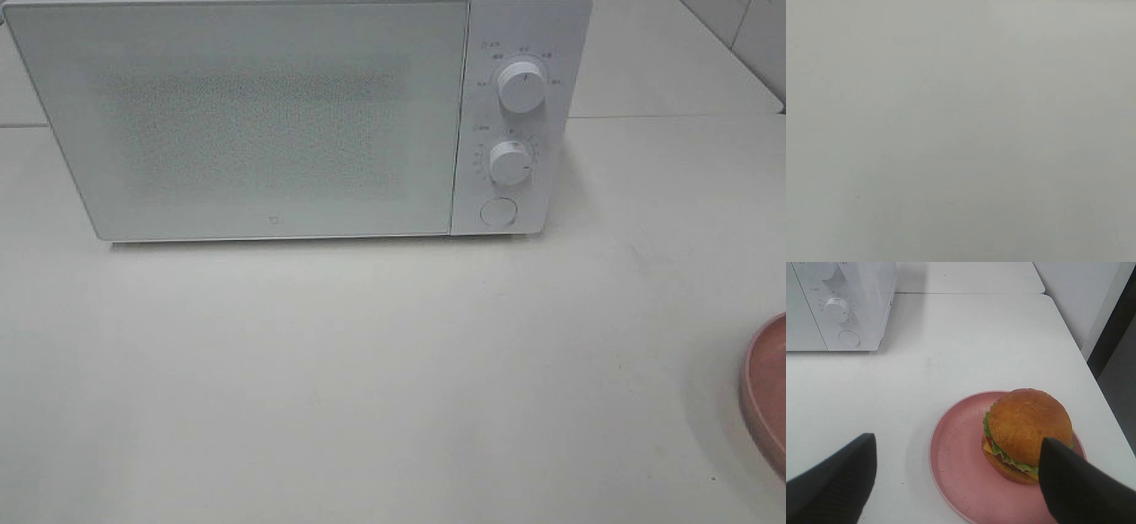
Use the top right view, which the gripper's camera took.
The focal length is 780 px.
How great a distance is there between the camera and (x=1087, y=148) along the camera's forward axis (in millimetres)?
440

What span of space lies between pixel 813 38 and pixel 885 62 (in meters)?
0.049

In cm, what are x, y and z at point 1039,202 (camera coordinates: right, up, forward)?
(4.1, -3.8, 41.7)

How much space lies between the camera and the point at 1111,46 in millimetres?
489

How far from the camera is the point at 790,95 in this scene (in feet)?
1.499

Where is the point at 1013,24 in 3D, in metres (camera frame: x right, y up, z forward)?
(0.034, 0.068, 0.499)

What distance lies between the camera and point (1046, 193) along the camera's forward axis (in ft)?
1.379

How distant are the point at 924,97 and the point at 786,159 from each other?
86 mm

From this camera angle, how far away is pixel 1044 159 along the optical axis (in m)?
0.434

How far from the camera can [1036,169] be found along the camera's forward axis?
0.430 m

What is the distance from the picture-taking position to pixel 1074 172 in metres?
0.429

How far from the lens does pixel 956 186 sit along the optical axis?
421 mm

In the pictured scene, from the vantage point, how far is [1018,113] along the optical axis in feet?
1.486

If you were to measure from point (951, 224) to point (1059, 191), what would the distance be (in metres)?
0.062

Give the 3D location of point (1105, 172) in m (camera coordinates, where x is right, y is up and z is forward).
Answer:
(0.080, -0.023, 0.430)

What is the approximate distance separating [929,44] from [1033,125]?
0.287 feet

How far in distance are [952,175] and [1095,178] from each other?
78 millimetres

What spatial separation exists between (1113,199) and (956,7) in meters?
0.168
